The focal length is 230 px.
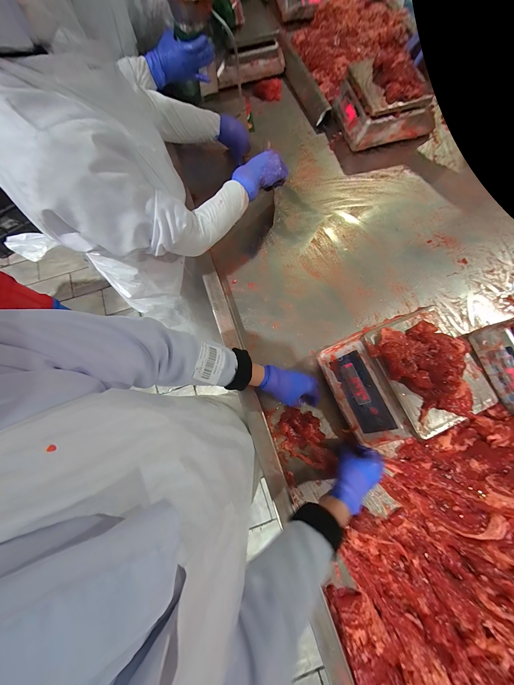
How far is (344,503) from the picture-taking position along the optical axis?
1.319 feet

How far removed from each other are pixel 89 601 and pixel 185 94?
3.580ft

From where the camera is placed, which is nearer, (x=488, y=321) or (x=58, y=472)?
(x=58, y=472)

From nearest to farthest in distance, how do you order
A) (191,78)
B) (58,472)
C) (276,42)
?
(58,472), (191,78), (276,42)

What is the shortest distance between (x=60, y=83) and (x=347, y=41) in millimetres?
1026

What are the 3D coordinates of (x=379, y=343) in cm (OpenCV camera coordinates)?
(22.7, 0.1, 43.3)

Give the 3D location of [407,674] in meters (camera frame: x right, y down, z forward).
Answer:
(0.258, 0.570, 0.401)

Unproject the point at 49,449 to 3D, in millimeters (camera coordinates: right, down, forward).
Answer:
(-124, 64, 140)

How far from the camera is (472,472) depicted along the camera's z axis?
0.485 m

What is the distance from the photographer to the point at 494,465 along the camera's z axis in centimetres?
48.0

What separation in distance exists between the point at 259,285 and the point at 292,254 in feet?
0.467

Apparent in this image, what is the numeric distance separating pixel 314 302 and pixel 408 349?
282mm

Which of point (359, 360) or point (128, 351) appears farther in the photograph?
point (359, 360)

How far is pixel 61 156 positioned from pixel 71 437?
0.378 m

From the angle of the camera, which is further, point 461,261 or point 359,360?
point 461,261

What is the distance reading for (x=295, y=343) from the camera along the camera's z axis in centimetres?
59.8

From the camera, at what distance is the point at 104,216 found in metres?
0.366

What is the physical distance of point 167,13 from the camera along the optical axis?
695mm

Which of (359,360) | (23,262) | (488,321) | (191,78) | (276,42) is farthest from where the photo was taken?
(23,262)

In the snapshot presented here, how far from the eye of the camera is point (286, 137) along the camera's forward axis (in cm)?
78.9

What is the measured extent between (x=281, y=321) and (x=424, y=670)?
680 mm

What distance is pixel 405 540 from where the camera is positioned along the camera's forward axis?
18.74 inches

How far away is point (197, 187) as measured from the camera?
0.745 meters
